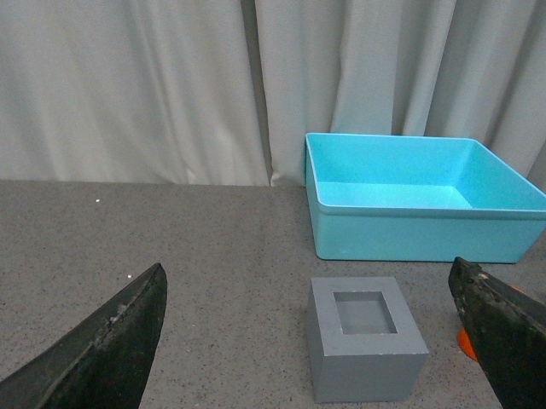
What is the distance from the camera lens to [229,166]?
64.4 centimetres

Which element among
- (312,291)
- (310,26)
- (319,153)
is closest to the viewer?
(312,291)

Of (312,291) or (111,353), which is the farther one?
(312,291)

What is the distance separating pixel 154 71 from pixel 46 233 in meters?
0.308

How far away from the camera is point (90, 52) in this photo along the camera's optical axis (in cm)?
51.7

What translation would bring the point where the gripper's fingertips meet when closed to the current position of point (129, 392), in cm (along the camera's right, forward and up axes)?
(-4.3, -2.4, -2.4)

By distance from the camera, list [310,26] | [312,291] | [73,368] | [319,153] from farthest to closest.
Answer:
1. [319,153]
2. [310,26]
3. [312,291]
4. [73,368]

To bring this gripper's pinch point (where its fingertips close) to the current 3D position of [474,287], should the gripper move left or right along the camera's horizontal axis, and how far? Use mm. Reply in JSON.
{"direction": "right", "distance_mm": 42}

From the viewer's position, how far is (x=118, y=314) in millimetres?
75

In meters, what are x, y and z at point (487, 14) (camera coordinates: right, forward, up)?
(0.330, 0.518, 0.299)

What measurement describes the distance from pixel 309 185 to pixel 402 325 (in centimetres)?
29.7

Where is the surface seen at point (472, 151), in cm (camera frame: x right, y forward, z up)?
(37.0, 62.6, 10.8)

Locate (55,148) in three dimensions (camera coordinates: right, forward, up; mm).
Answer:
(-398, 620, 112)

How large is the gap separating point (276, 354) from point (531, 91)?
605mm

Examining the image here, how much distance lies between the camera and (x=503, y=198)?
53.1 centimetres

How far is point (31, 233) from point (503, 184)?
74.4cm

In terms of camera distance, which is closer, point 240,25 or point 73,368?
point 73,368

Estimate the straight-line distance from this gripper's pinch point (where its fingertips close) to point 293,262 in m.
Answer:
0.386

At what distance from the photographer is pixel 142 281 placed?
0.283ft

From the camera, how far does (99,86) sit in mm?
545

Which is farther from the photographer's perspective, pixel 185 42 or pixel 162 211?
pixel 162 211

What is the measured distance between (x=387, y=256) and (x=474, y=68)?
355 millimetres

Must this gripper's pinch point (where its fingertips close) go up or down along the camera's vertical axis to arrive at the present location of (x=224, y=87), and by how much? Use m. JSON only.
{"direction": "up", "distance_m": 0.219}

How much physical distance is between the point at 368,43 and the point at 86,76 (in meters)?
0.447

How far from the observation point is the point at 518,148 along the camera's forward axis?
630mm

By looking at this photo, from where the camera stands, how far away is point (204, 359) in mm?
355

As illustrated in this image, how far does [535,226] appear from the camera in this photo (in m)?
0.440
